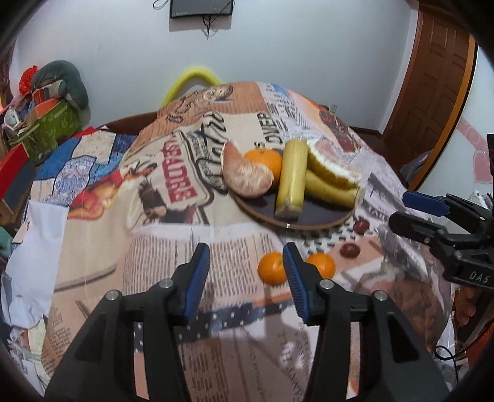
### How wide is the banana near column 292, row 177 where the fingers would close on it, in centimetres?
3.2 cm

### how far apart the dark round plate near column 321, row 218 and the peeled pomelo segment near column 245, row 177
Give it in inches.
Close to 4.5 in.

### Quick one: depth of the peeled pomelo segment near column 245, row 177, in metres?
Estimated at 0.236 m.

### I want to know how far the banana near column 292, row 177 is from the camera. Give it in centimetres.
It's 22.6 cm away.

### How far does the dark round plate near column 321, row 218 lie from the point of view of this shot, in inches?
The camera is 9.4 in from the dark round plate near column 321, row 218.

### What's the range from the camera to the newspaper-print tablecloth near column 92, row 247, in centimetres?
Around 19.3 cm.

